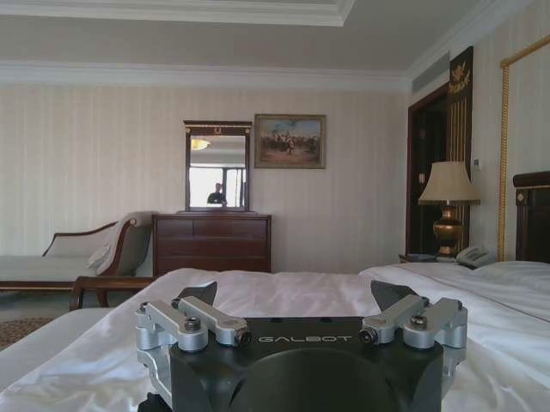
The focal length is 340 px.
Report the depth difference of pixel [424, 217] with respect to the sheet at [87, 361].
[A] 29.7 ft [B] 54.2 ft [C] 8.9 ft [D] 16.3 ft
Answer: C
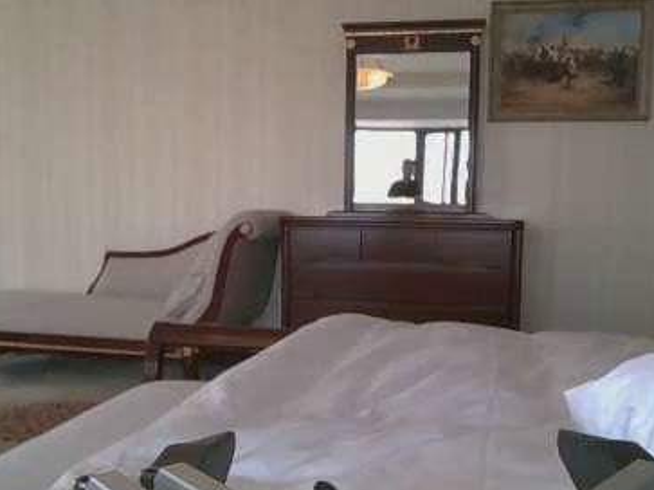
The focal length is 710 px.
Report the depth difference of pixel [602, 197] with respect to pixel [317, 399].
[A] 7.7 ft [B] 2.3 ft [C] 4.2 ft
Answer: A
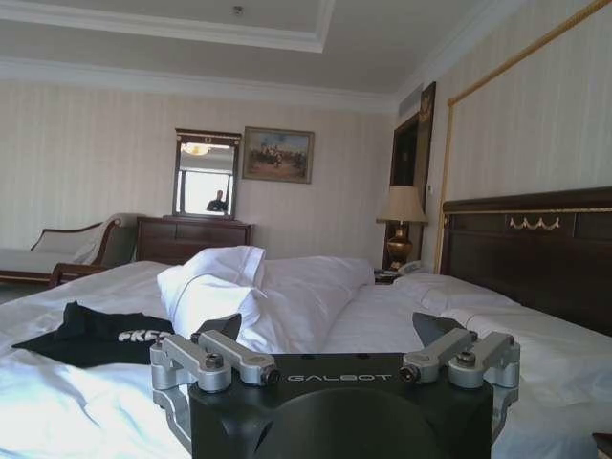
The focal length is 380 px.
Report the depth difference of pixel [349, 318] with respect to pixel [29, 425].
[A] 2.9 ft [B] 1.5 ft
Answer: A
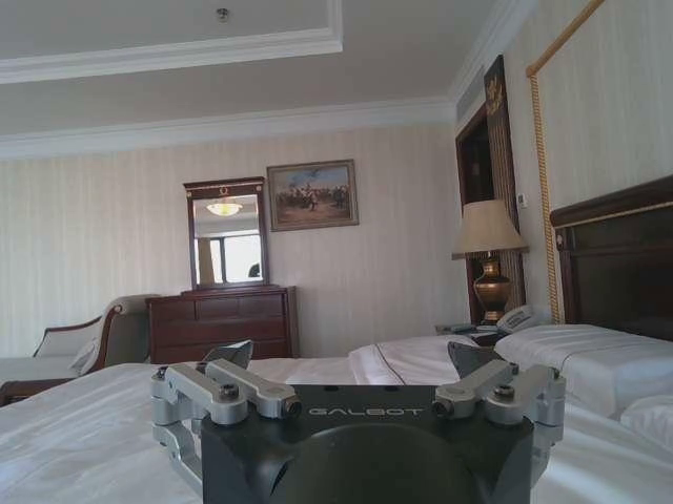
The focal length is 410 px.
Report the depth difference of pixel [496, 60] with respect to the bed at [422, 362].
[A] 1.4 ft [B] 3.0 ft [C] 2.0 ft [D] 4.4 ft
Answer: D
